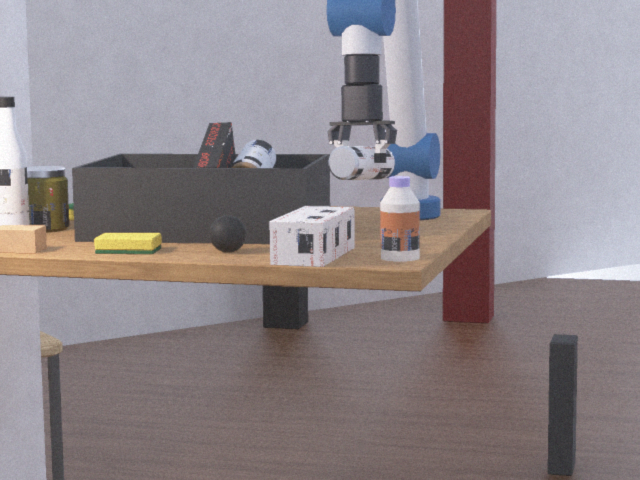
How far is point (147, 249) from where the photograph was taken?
80.66 inches

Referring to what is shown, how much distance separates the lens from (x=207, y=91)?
5.44 metres

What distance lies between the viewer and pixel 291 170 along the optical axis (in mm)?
2112

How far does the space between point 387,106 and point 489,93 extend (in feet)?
2.17

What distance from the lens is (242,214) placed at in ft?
7.00

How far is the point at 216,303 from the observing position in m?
5.58

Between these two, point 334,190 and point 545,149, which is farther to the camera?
point 545,149

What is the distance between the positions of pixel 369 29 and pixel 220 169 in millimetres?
320

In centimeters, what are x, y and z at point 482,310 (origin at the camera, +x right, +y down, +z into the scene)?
(66.5, 28.9, 553.4)

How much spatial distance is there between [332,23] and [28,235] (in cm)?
57.4

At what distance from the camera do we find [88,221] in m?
2.17

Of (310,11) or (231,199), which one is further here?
(310,11)

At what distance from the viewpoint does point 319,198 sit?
2.25m

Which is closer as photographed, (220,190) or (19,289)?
(220,190)

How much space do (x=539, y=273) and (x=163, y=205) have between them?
15.070ft

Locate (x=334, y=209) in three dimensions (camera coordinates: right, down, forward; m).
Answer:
(0.022, -0.046, 2.054)

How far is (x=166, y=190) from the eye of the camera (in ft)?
7.04
